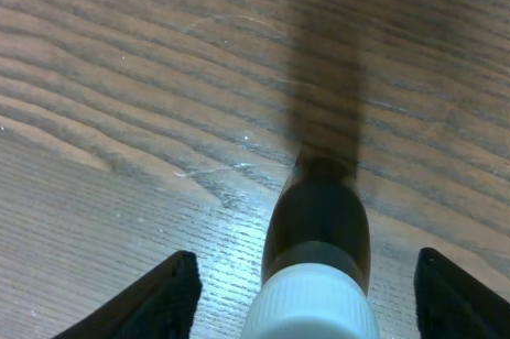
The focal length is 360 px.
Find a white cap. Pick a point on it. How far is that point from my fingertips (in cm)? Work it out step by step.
Where the fingertips would meet: pixel (294, 268), depth ≈ 9.5 cm
White cap: pixel (311, 305), depth ≈ 6.8 cm
Forward = object depth − fingertip depth = 6.8 − 9.5 = -2.7 cm
Right of the fingertips ≈ 0.3 cm
Down from the fingertips ≈ -0.2 cm
Straight-line distance = √(forward² + right² + down²) = √((-2.7)² + 0.3² + (-0.2)²) = 2.7 cm
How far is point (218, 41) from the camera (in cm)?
17.2
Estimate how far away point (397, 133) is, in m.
0.171
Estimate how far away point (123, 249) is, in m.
0.188
